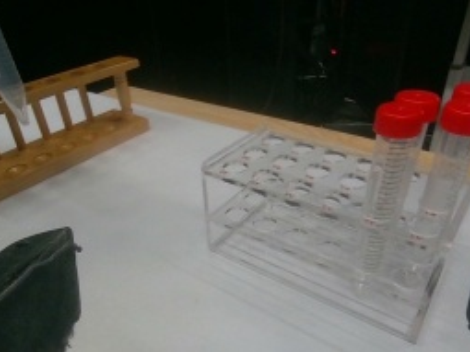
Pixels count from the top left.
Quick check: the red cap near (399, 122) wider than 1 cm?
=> Yep
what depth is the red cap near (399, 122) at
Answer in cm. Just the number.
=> 17.9
